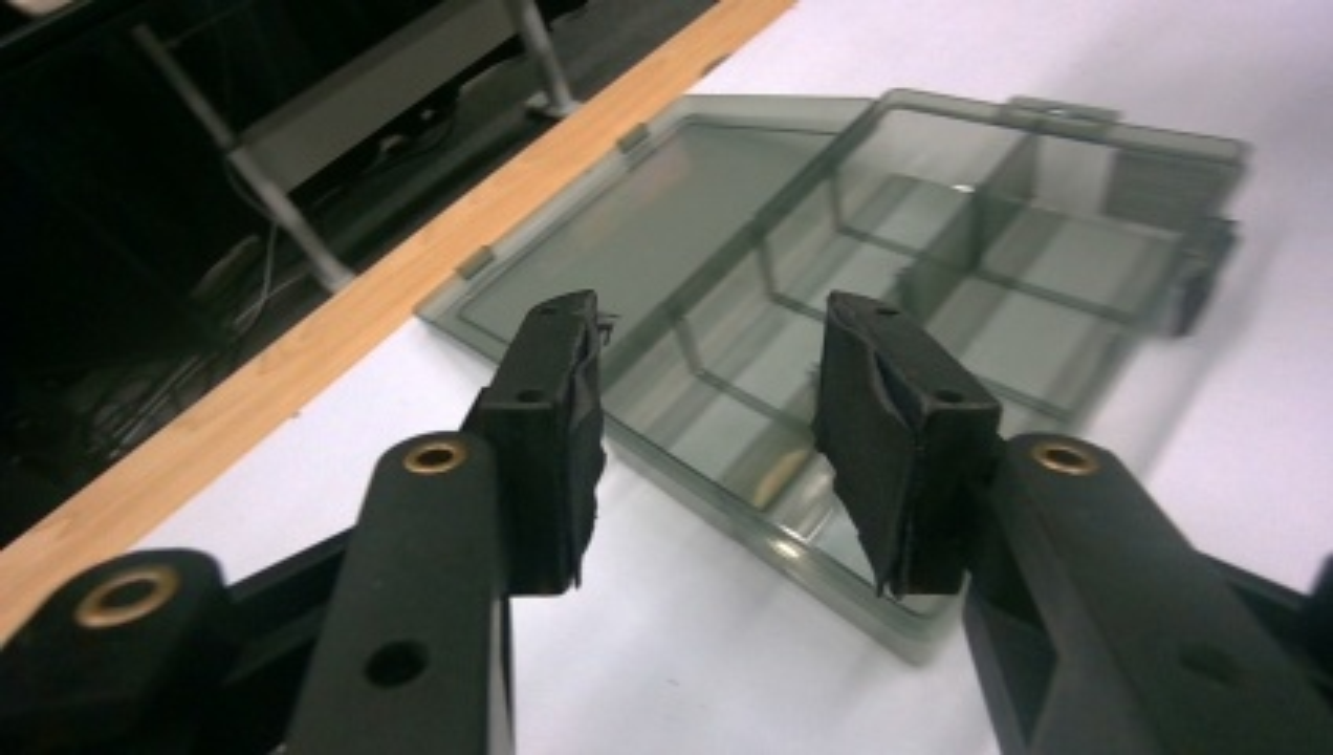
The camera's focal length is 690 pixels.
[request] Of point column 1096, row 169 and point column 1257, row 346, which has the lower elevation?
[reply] point column 1257, row 346
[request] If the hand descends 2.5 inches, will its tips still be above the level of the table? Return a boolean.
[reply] true
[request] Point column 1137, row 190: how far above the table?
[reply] 0.8 inches
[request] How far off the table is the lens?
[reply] 8.0 inches
